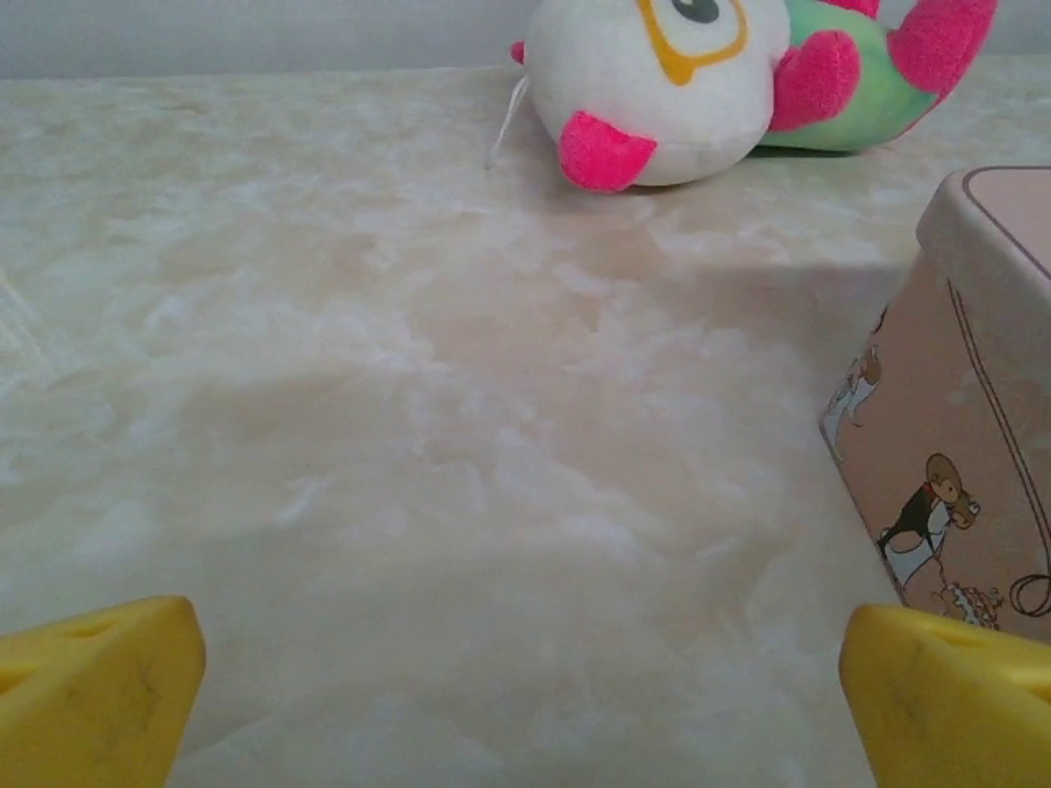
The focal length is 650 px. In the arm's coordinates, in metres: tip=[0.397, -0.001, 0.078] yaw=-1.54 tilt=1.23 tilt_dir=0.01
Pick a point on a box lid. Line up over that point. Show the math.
Box lid: at (982, 230)
Going straight down, the gripper lands at: (503, 765)
Gap right in the image: about 0.098 m
Gap up in the image: about 0.080 m
Image right, in the arm's axes = (cos(yaw), sin(yaw)) = (cos(-1.54), sin(-1.54)) = (0.031, -1.000)
Image up, in the arm's axes = (-sin(yaw), cos(yaw)) = (1.000, 0.031)
Move = gap right * image right + gap up * image up = 0.098 * (0.031, -1.000) + 0.080 * (1.000, 0.031) = (0.083, -0.096) m
Target = tip + move = (0.397, -0.001) + (0.083, -0.096) = (0.480, -0.097) m
Length of the move = sqrt(0.083^2 + (-0.096)^2) = 0.127 m
Lined up before moving (within 0.02 m)? 0.127 >= 0.02, so no
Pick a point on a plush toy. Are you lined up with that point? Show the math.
Plush toy: at (851, 105)
Going straight down, the gripper lands at: (503, 765)
Gap right in the image: about 0.148 m
Gap up in the image: about 0.250 m
Image right, in the arm's axes = (cos(yaw), sin(yaw)) = (cos(-1.54), sin(-1.54)) = (0.031, -1.000)
Image up, in the arm's axes = (-sin(yaw), cos(yaw)) = (1.000, 0.031)
Move = gap right * image right + gap up * image up = 0.148 * (0.031, -1.000) + 0.250 * (1.000, 0.031) = (0.255, -0.140) m
Target = tip + move = (0.397, -0.001) + (0.255, -0.140) = (0.652, -0.141) m
Length of the move = sqrt(0.255^2 + (-0.140)^2) = 0.291 m
Lined up (within 0.02 m)? 0.291 >= 0.02, so no
